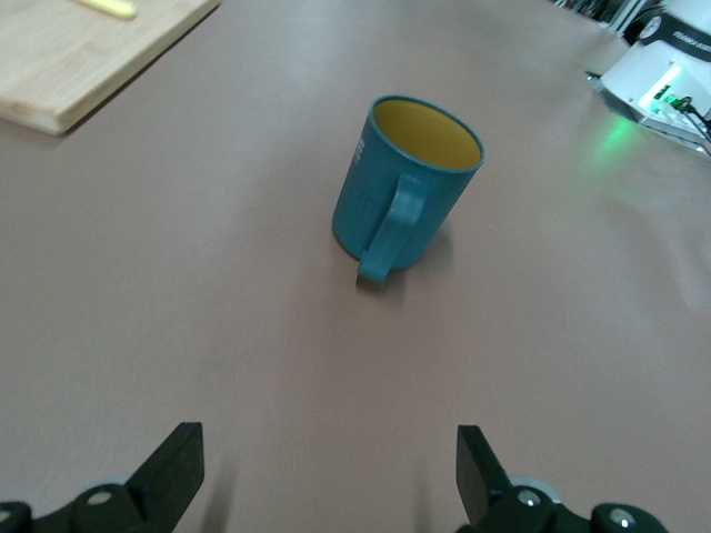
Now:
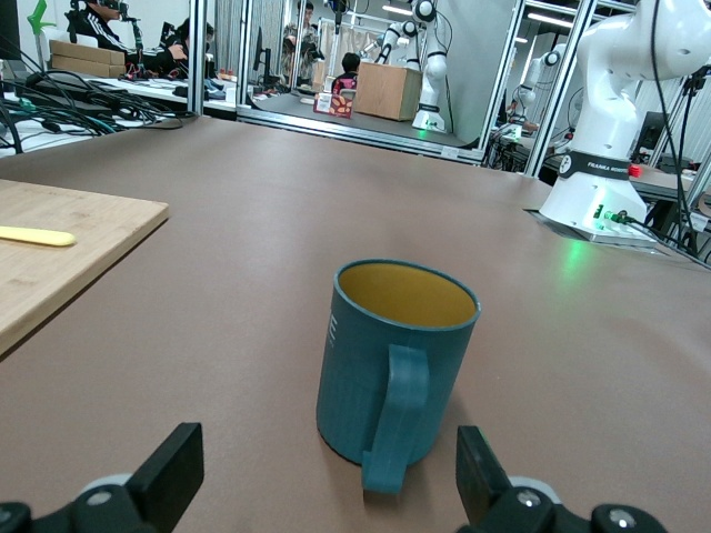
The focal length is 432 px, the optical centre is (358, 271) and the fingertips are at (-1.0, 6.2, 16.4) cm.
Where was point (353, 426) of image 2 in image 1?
[360, 230]
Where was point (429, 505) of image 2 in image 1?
[402, 300]
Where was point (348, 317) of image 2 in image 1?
[374, 143]
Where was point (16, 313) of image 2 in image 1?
[96, 78]
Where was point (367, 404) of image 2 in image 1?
[373, 215]
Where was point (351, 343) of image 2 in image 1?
[372, 165]
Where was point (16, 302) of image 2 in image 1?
[94, 68]
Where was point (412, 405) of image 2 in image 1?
[405, 222]
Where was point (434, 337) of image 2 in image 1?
[437, 175]
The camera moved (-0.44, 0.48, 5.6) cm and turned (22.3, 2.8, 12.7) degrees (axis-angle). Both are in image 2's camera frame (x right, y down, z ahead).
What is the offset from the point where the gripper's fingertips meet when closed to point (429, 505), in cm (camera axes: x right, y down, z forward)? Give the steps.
Same point in image 1: (402, 300)
Lens distortion: small, but the parallax is too slight for a reliable depth
Depth ≈ 22.1 cm
Right of the camera = (x - centre x) × depth / focal length = (429 - 358) × 22.1 / 432 = 3.6 cm
Down from the camera = (y - centre y) × depth / focal length = (505 - 271) × 22.1 / 432 = 12.0 cm
Offset = (right, down, depth) - fingertips = (3.6, 12.0, 22.1) - (-1.0, 6.2, 16.4) = (4.6, 5.8, 5.7) cm
Would closing now pinch that exact spot? no
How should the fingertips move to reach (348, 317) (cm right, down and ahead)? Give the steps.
Same point in image 1: (374, 143)
Lens distortion: small
Without the rotation = (374, 143) rotated by (-22.3, -2.8, -12.7) degrees = (343, 315)
Shift in x = 343 - 348 = -5 px, too small to triangulate
Depth ≈ 21.4 cm
Right of the camera = (x - centre x) × depth / focal length = (348 - 358) × 21.4 / 432 = -0.5 cm
Down from the camera = (y - centre y) × depth / focal length = (317 - 271) × 21.4 / 432 = 2.3 cm
Offset = (right, down, depth) - fingertips = (-0.5, 2.3, 21.4) - (-1.0, 6.2, 16.4) = (0.5, -3.9, 5.0) cm
Would closing now pinch that exact spot? no
